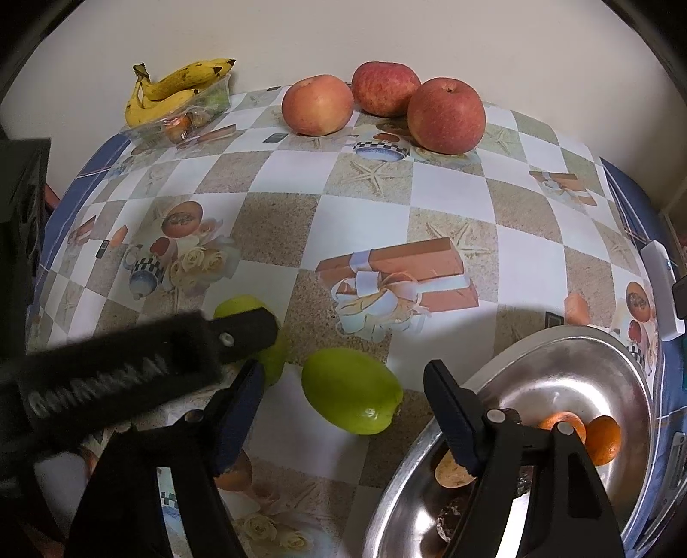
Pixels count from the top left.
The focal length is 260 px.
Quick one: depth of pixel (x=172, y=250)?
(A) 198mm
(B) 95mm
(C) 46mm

(A)

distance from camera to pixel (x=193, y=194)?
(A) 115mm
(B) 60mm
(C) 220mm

(C)

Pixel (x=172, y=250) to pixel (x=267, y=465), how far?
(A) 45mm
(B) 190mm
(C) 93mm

(B)

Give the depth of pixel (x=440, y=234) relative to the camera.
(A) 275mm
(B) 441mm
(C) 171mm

(C)

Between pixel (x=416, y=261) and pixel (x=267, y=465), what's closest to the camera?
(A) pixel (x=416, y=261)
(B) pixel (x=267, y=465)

(B)

